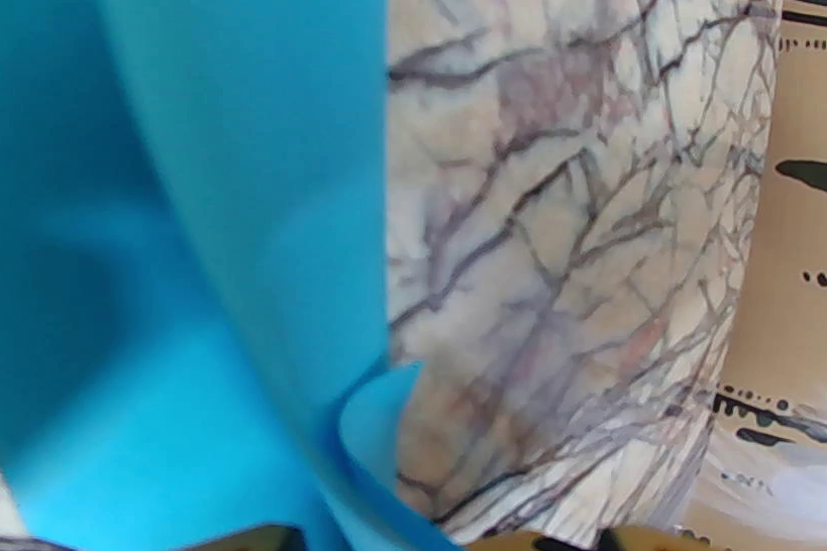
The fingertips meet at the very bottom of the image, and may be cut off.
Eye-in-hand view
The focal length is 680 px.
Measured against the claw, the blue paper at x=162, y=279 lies left.
